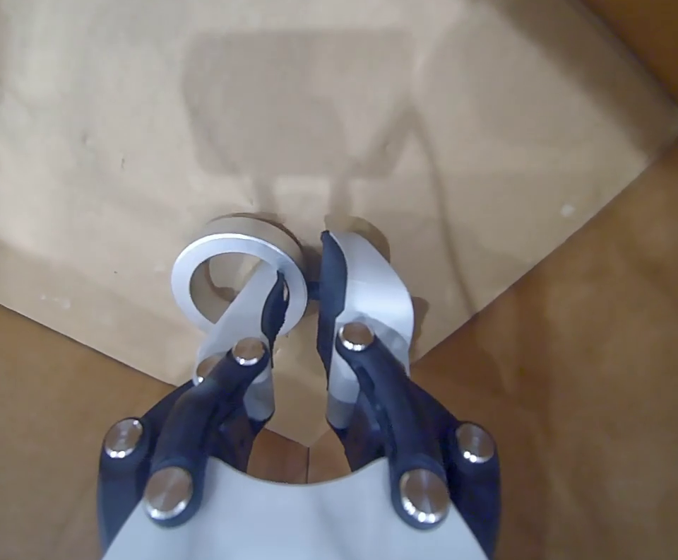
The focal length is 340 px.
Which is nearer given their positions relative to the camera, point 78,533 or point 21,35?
point 21,35

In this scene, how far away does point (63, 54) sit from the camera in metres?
0.089

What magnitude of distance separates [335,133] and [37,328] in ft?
0.562

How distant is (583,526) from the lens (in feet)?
0.262

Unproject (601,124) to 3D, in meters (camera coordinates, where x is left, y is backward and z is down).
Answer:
(-0.081, -0.101, -0.048)

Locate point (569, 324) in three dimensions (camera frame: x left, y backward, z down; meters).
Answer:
(-0.072, -0.108, 0.014)

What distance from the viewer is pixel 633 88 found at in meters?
0.095

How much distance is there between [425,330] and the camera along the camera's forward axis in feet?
0.493

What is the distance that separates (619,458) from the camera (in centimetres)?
8.0

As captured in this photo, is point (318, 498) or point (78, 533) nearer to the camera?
point (318, 498)

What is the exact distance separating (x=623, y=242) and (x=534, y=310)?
34 mm

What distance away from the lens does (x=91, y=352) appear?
0.529 feet

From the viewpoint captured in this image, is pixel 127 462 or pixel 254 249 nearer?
pixel 127 462

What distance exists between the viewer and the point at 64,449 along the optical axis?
129 mm

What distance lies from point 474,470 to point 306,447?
15.3 cm

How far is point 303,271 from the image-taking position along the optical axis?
4.71 inches

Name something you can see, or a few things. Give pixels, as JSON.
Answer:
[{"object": "metal ring", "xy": [236, 246]}]

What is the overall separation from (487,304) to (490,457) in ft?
0.262
